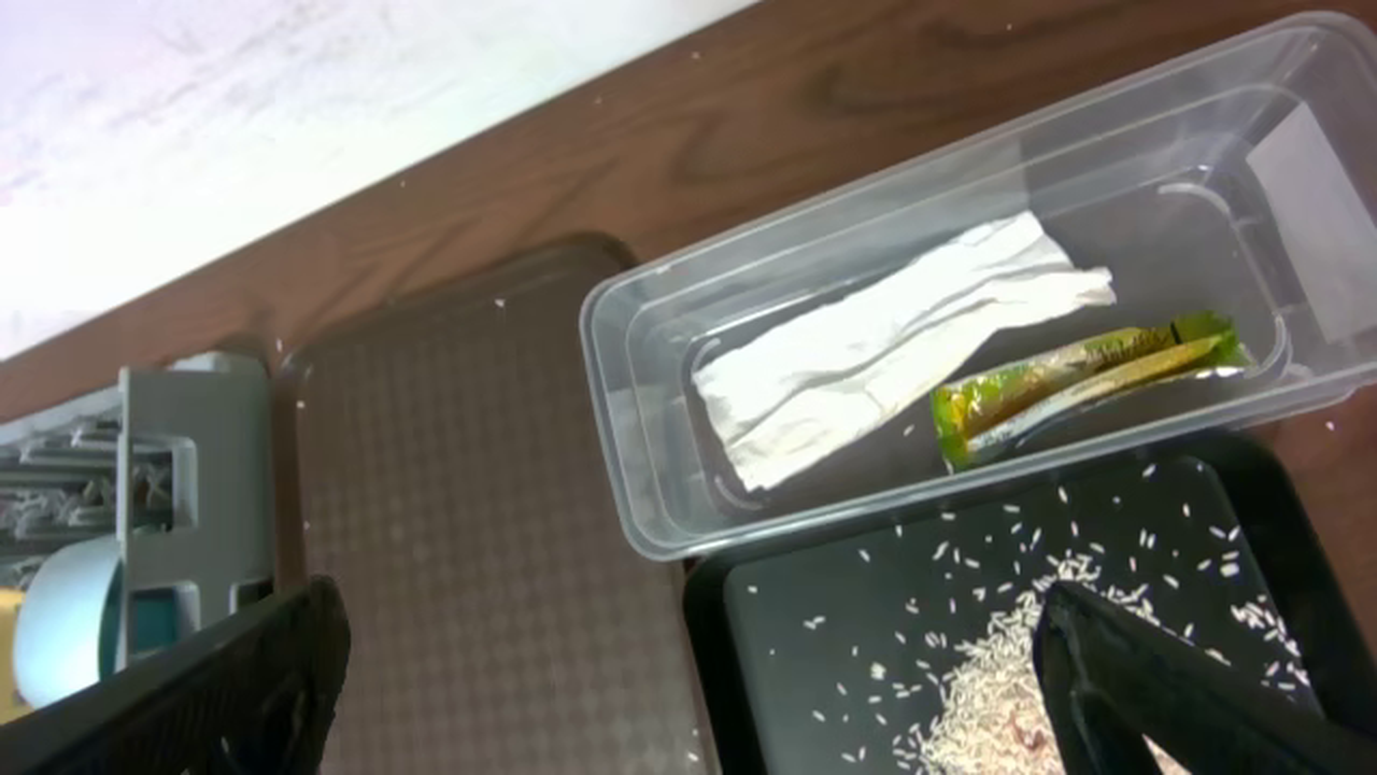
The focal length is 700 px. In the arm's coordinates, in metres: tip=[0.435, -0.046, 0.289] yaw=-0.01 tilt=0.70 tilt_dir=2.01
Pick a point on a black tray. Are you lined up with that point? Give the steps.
Black tray: at (777, 582)
Spot straight below the gripper: (878, 552)
Error right in the picture ≈ -0.054 m
Error up in the picture ≈ -0.018 m
Picture right, in the arm's axes = (cos(yaw), sin(yaw)) = (cos(-0.01), sin(-0.01)) = (1.000, -0.010)
Picture up, in the arm's axes = (-sin(yaw), cos(yaw)) = (0.010, 1.000)
Move = error right · picture right + error up · picture up = -0.054 · (1.000, -0.010) + (-0.018) · (0.010, 1.000) = (-0.054, -0.017) m
Goal = tip + move = (0.435, -0.046) + (-0.054, -0.017) = (0.381, -0.063) m
Length of the move = √((-0.054)² + (-0.017)²) = 0.057 m
Lined up (within 0.02 m)? 0.057 ≥ 0.02, so no
